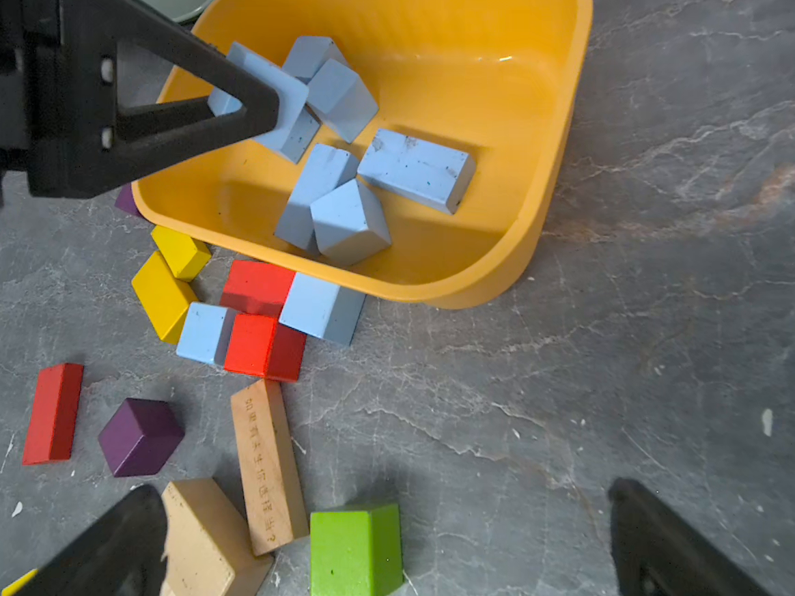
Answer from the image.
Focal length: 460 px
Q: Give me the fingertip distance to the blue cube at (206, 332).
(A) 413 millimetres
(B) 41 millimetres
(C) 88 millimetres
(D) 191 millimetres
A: D
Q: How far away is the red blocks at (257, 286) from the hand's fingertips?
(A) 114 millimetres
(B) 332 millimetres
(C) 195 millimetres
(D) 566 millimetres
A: C
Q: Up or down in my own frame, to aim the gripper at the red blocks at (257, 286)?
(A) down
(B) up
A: A
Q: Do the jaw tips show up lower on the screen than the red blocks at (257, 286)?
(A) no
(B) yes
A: B
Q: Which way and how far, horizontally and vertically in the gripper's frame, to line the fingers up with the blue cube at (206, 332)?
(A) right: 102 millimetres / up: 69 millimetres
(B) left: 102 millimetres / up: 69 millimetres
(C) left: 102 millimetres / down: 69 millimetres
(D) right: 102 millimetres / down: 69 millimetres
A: C
